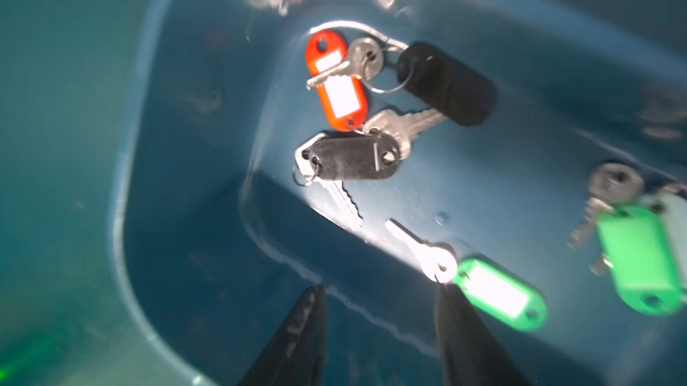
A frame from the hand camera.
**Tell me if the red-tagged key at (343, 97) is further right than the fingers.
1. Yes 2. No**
2.

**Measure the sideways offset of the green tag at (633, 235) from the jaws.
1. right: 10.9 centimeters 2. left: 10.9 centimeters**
1.

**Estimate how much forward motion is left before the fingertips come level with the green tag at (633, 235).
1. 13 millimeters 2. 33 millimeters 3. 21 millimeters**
2.

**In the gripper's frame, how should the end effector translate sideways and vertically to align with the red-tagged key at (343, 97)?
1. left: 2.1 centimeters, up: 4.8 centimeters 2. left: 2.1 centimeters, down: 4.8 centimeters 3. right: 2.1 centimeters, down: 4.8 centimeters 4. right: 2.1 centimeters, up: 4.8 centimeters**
1.

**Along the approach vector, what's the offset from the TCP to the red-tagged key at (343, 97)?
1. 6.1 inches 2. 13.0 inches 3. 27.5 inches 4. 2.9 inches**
4.

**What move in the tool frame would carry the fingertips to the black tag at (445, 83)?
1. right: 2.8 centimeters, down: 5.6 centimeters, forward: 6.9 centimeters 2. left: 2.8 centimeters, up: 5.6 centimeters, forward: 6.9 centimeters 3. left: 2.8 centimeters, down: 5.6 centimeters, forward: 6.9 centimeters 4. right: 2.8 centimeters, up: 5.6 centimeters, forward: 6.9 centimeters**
4.

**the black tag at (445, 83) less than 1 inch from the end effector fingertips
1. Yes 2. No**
2.

